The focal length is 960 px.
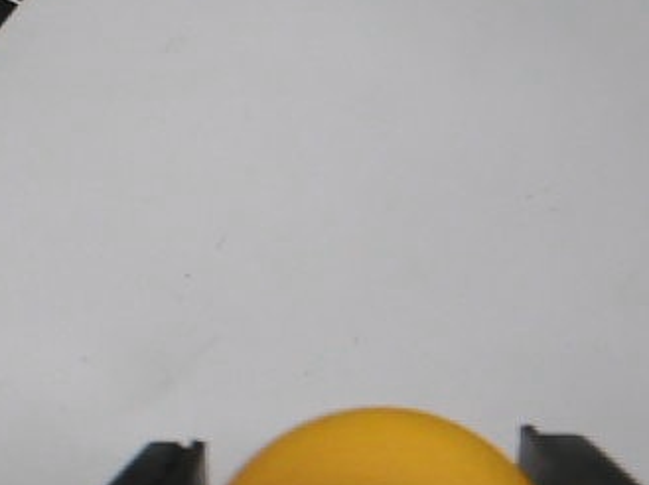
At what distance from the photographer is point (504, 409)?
18.2cm

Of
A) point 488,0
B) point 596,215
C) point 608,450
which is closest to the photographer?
point 608,450

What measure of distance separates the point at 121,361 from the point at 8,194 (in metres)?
0.042

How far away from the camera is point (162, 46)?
21.2 centimetres

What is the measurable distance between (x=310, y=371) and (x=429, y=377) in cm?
2.3

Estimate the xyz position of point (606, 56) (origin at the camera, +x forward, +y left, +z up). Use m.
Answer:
(0.218, -0.063, 0.042)

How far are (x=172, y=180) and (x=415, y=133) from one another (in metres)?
0.052

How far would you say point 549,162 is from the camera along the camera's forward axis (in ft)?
0.674

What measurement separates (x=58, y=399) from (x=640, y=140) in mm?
131

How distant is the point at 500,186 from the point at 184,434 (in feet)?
0.270

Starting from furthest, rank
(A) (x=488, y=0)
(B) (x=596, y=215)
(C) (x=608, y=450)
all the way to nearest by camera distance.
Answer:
(A) (x=488, y=0) > (B) (x=596, y=215) > (C) (x=608, y=450)

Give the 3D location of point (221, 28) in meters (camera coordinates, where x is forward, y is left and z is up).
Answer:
(0.215, 0.022, 0.047)

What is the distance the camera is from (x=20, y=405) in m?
0.177

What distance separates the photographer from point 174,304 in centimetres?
18.7

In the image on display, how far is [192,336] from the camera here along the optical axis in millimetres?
185

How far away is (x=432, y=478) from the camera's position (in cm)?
9.8

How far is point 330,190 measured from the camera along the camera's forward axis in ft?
0.656

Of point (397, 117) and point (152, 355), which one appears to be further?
point (397, 117)

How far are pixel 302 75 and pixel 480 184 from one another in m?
0.045

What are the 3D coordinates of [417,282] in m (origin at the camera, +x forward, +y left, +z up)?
(0.192, -0.019, -0.008)

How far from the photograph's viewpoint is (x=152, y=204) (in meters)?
0.196

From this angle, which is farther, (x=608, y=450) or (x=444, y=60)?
(x=444, y=60)

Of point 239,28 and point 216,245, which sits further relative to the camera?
point 239,28
